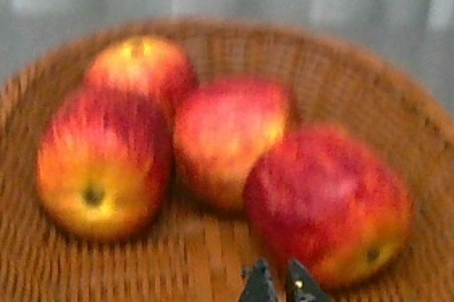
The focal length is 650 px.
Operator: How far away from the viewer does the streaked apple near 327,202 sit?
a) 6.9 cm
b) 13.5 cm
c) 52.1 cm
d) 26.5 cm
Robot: d) 26.5 cm
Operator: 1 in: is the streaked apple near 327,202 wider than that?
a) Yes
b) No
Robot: a) Yes
